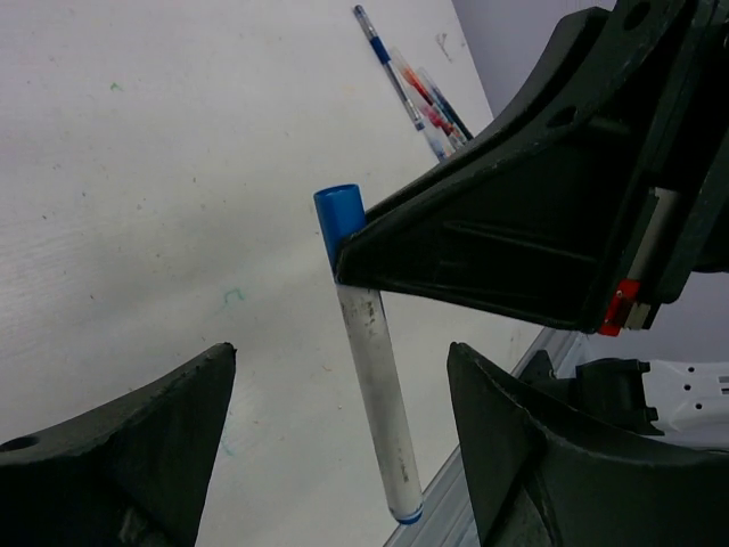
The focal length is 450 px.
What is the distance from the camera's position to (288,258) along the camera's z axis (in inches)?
13.46

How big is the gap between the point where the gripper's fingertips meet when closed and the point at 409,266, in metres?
0.035

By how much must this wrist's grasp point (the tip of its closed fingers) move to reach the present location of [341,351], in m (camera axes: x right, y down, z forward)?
(-0.017, 0.036, 0.213)

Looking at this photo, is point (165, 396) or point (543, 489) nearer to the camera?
point (543, 489)

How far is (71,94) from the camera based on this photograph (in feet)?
0.822

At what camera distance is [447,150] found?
560 millimetres

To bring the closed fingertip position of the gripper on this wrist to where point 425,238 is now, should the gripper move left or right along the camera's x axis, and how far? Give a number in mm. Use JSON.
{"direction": "right", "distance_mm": 25}

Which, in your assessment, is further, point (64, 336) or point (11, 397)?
point (64, 336)

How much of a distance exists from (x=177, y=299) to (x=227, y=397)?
15.1 cm

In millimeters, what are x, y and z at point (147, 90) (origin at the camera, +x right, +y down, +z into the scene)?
(-146, -121, 285)

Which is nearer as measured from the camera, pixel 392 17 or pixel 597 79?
pixel 597 79

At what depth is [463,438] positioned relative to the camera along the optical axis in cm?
12.8

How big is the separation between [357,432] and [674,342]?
0.618 m

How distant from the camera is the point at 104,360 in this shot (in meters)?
0.234

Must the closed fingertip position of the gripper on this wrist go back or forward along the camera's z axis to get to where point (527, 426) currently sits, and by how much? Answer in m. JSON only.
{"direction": "back", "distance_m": 0.067}

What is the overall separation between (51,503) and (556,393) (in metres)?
0.530

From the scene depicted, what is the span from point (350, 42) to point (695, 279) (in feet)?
2.003

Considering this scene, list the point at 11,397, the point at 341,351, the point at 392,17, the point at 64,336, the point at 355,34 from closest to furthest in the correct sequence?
1. the point at 11,397
2. the point at 64,336
3. the point at 341,351
4. the point at 355,34
5. the point at 392,17

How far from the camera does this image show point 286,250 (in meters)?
0.342

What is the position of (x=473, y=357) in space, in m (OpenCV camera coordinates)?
(0.029, 0.023, 0.126)

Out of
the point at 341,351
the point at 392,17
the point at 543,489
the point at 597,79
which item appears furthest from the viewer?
the point at 392,17

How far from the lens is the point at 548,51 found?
0.158m

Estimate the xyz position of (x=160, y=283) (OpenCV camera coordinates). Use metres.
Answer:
(-0.127, 0.004, 0.265)

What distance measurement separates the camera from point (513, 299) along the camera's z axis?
0.146m

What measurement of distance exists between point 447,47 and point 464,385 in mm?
632

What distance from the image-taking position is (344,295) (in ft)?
0.487

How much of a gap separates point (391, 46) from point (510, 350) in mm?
406
